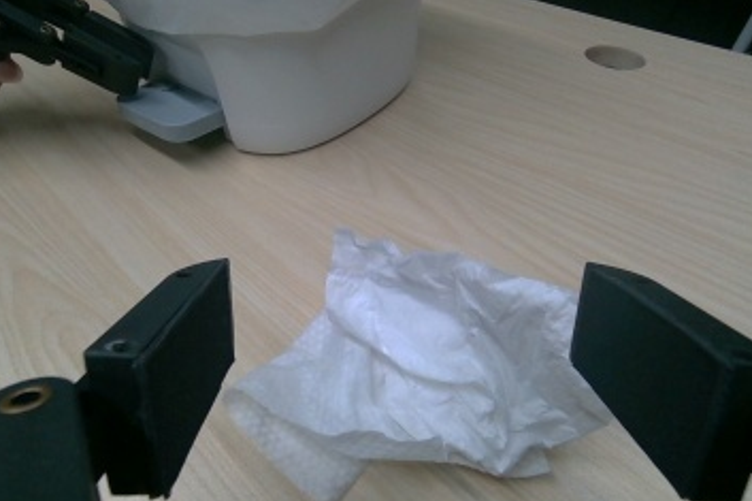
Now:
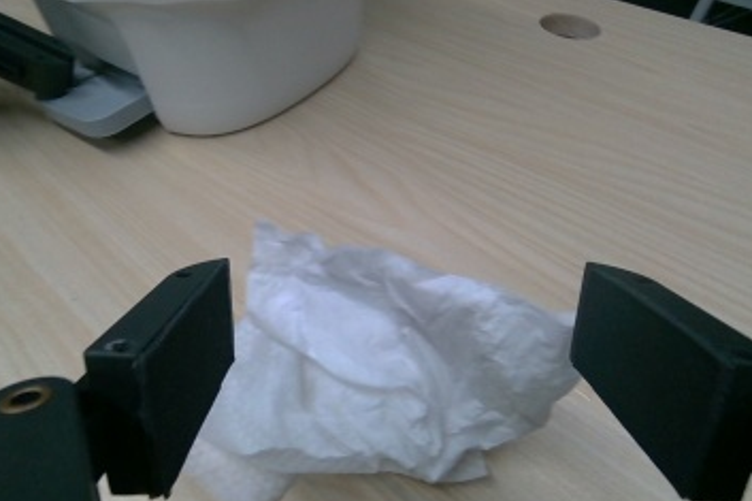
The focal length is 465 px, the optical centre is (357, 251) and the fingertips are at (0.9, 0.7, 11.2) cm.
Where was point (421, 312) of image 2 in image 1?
[492, 312]
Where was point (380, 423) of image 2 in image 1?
[448, 416]
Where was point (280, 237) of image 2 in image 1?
[358, 242]
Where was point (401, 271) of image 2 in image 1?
[475, 274]
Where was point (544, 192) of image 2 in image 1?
[595, 213]
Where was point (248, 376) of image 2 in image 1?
[321, 370]
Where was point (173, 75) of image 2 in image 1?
[250, 98]
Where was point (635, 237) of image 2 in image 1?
[688, 257]
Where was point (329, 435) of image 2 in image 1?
[399, 427]
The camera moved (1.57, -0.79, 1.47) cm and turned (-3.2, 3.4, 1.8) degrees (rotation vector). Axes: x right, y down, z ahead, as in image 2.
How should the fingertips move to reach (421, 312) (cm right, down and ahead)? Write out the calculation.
Same point in image 1: (492, 312)
Lens distortion: small
With the camera's turn undone = (492, 312) rotated by (3.2, -3.4, -1.8) degrees = (463, 281)
Parallax in x = 463 − 421 = 42 px
Pixels from centre = 463 − 357 = 106 px
Depth = (focal length × move right − pixels from centre × move ahead) / parallax = (465 × 1.57 − 106 × 1.47) / 42 = (730.05 − 155.82) / 42 = 574.23 / 42 = 13.7 cm
Right of the camera = (x − centre x) × depth / focal length = (421 − 357) × 13.7 / 465 = 1.9 cm
Down from the camera = (y − centre y) × depth / focal length = (312 − 251) × 13.7 / 465 = 1.8 cm
Offset = (right, down, depth) − fingertips = (1.9, 1.8, 13.7) − (0.9, 0.7, 11.2) = (1.0, 1.1, 2.5) cm
Is that point where the fingertips would close? no
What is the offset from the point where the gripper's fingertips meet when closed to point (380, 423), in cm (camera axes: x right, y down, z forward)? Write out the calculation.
Same point in image 1: (448, 416)
Lens distortion: small
With the camera's turn undone = (448, 416) rotated by (3.2, -3.4, -1.8) degrees = (423, 383)
Parallax in x = 423 − 380 = 43 px
Pixels from centre = 423 − 357 = 66 px
Depth = (focal length × move right − pixels from centre × move ahead) / parallax = (465 × 1.57 − 66 × 1.47) / 43 = (730.05 − 97.02) / 43 = 633.03 / 43 = 14.7 cm
Right of the camera = (x − centre x) × depth / focal length = (380 − 357) × 14.7 / 465 = 0.7 cm
Down from the camera = (y − centre y) × depth / focal length = (423 − 251) × 14.7 / 465 = 5.4 cm
Offset = (right, down, depth) − fingertips = (0.7, 5.4, 14.7) − (0.9, 0.7, 11.2) = (-0.2, 4.7, 3.5) cm
Is that point where the fingertips would close? no
